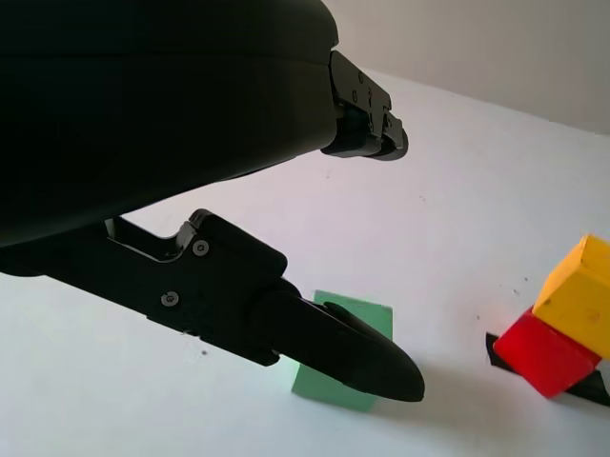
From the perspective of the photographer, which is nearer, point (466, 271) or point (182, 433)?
point (182, 433)

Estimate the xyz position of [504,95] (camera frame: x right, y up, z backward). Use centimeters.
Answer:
(33.2, 21.5, -61.5)

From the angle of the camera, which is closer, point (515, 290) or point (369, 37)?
point (515, 290)

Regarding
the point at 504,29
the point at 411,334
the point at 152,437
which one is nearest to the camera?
the point at 152,437

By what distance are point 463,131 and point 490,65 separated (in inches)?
5.92

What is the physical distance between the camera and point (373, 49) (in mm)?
629

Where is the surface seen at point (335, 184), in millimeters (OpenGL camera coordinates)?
(34, 43, -398)

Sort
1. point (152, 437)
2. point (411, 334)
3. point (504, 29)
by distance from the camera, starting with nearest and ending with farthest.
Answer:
point (152, 437)
point (411, 334)
point (504, 29)

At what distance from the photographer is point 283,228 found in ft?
1.118

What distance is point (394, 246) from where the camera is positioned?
1.134ft

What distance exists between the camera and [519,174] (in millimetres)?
475

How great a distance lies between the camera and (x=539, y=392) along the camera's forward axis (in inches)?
10.24

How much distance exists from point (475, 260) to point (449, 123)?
0.275 meters

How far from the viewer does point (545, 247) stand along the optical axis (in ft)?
1.239

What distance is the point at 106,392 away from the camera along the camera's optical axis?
21.7 centimetres

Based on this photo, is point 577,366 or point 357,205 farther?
point 357,205

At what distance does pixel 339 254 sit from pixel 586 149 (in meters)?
0.491

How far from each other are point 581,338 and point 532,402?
2.47 inches

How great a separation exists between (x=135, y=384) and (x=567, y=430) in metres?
0.280

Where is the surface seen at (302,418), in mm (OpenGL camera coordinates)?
(-1, -117, -224)

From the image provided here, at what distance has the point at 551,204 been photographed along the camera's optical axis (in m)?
0.438

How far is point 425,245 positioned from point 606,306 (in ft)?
0.513

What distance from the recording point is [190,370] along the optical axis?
0.233m
